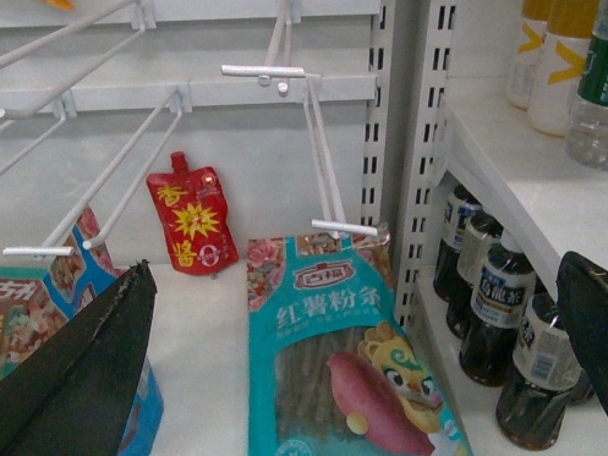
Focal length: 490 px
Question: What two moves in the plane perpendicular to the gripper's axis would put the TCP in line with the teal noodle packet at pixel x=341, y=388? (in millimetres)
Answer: 24mm right and 341mm down.

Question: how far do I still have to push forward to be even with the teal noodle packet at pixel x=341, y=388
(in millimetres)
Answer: 223mm forward.

